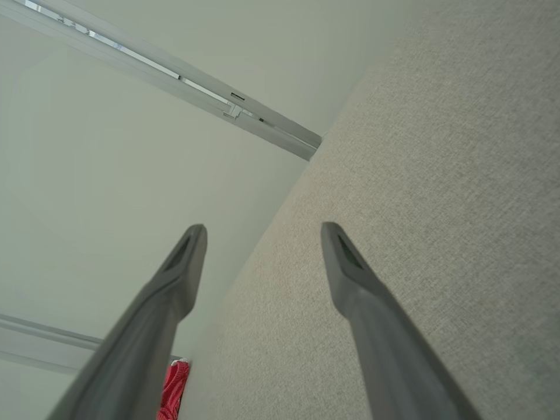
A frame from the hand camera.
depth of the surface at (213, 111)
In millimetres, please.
Close to 703 mm.

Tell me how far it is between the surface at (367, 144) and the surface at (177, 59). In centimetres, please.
About 53.9 cm apart.

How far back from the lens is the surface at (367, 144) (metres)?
I'd say 0.315 m.

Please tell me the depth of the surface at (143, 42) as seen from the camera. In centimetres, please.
I'd say 61.0 cm.

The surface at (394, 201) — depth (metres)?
Depth: 0.247 m.

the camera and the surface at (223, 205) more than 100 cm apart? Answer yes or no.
no

